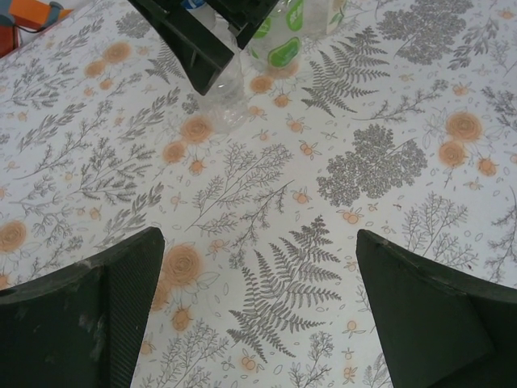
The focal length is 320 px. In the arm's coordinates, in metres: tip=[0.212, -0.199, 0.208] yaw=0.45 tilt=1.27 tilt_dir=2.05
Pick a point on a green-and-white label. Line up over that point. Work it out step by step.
Green-and-white label: at (295, 15)
Where the gripper would land: (277, 286)
Offset right in the picture ≈ 0.030 m
Offset up in the picture ≈ 0.279 m
Picture right, in the arm's axes = (cos(yaw), sin(yaw)) = (cos(0.45), sin(0.45)) = (0.900, 0.435)
Picture up, in the arm's axes = (-sin(yaw), cos(yaw)) = (-0.435, 0.900)
Move = offset right × picture right + offset up × picture up = 0.030 × (0.900, 0.435) + 0.279 × (-0.435, 0.900) = (-0.094, 0.264) m
Goal = tip + move = (0.212, -0.199) + (-0.094, 0.264) = (0.118, 0.065) m
Distance to move = √((-0.094)² + 0.264²) = 0.280 m
Lined up to begin with (within 0.02 m)? 0.280 ≥ 0.02, so no
